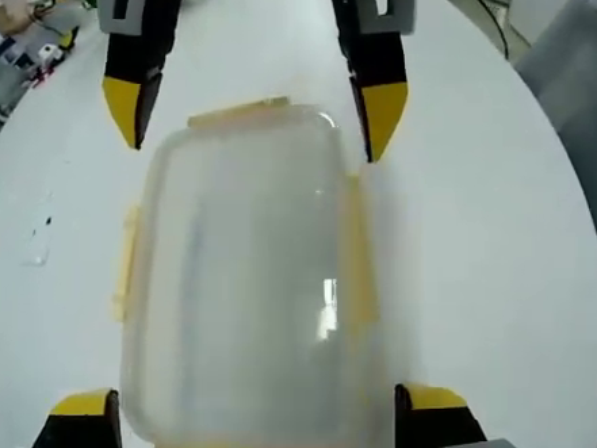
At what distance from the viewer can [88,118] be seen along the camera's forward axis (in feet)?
1.057

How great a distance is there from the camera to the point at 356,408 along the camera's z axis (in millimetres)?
143

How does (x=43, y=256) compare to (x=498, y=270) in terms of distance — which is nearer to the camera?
(x=498, y=270)

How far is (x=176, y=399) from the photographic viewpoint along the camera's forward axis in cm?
15.4

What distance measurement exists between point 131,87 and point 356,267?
0.533ft

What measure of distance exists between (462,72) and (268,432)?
385mm

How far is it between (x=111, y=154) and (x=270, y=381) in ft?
0.936

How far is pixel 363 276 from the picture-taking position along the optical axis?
7.02 inches

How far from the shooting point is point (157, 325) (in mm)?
179

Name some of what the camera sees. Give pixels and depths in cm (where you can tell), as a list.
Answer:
- smooth white table [481, 203]: 18.9 cm
- clear plastic container [244, 293]

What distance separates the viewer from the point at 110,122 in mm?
299

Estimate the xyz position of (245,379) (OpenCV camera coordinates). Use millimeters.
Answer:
(-31, 96, 158)

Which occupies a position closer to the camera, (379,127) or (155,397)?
(379,127)

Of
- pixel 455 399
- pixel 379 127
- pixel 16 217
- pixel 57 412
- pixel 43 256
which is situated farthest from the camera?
pixel 16 217

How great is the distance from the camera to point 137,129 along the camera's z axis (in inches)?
4.76

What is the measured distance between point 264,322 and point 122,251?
0.140 m

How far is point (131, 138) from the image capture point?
124mm

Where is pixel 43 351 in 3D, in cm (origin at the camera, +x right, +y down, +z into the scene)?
(-24.8, 11.9, 17.8)
